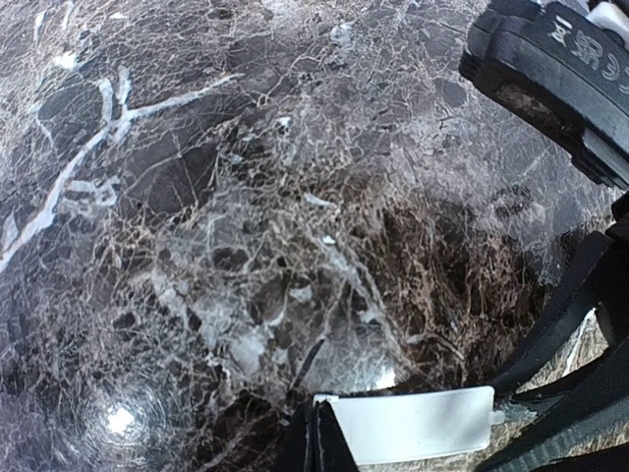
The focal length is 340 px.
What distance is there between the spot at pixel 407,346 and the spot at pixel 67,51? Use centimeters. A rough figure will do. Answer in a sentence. From the spot at pixel 407,346 to the spot at pixel 67,51 it is 18 cm.
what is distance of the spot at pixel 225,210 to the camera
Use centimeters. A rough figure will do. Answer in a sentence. The spot at pixel 225,210 is at a depth of 10 cm.
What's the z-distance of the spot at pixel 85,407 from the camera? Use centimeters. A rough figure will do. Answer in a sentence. From the lens, the spot at pixel 85,407 is about 8 cm away.
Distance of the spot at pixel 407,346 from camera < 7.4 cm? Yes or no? no
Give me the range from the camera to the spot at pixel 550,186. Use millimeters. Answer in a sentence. The range from the camera to the spot at pixel 550,186 is 135 mm.
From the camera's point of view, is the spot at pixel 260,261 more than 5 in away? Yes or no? no
